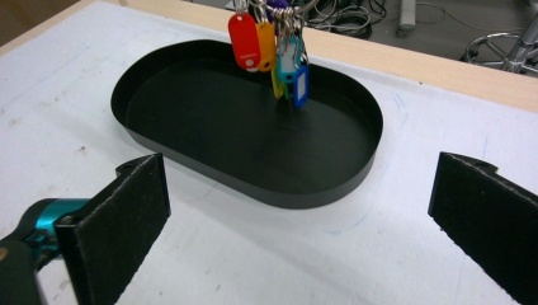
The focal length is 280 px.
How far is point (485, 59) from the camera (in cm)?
118.5
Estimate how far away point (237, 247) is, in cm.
22.4
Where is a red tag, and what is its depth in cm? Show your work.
Pixel: (241, 23)
Edge pixels: (232, 43), (257, 39)
Apparent size = sqrt((257 - 232)^2 + (43 - 39)^2) = 25 px
True size ≈ 2.1 cm
Distance from the camera = focal length * true size / apparent size = 280 * 2.1 / 25 = 23.5 cm
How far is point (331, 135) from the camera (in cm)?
27.6
